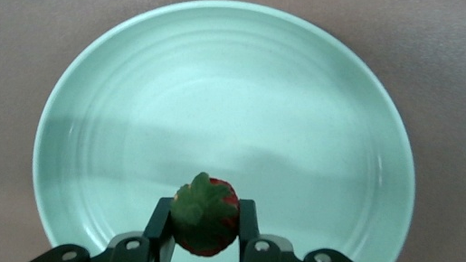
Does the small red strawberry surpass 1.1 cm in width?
Yes.
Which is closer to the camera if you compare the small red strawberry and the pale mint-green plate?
The small red strawberry.
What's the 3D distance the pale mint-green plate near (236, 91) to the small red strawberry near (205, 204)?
7.4 cm.
